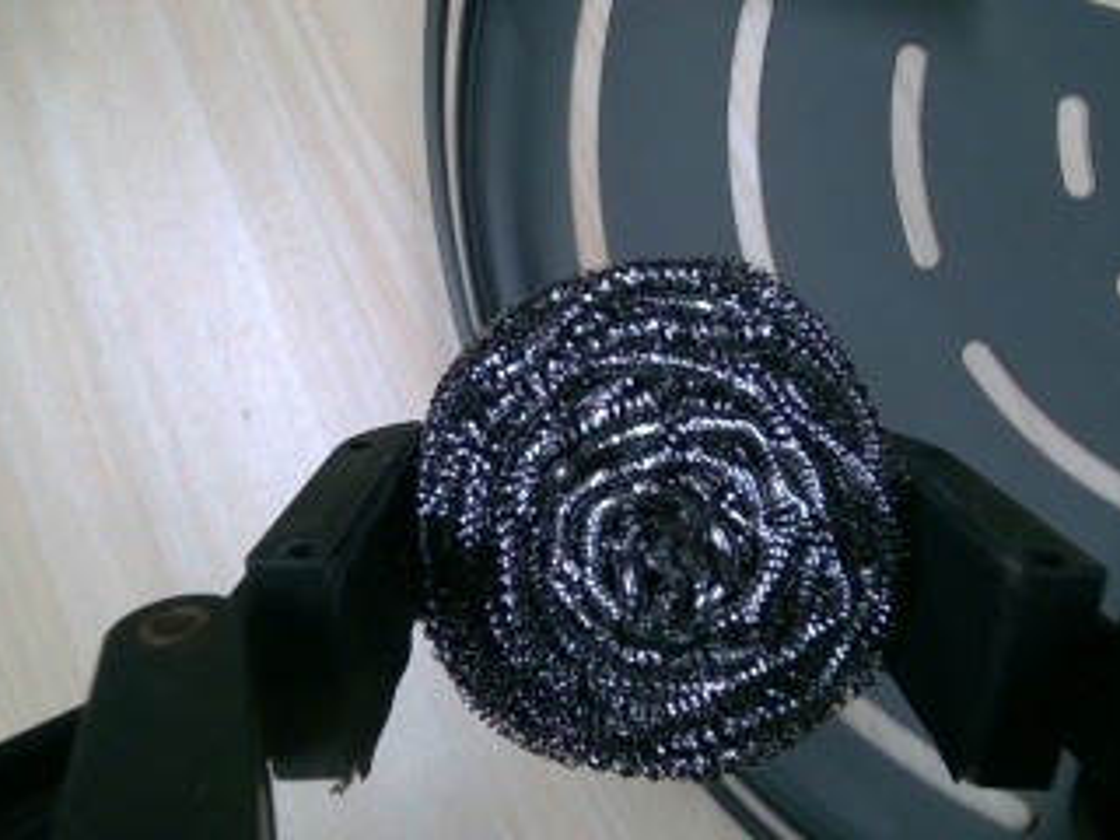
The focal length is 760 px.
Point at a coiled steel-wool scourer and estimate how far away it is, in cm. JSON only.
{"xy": [659, 491], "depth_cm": 6.8}
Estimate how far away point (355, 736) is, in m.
0.067
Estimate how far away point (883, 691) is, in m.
0.186
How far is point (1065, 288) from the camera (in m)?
0.186
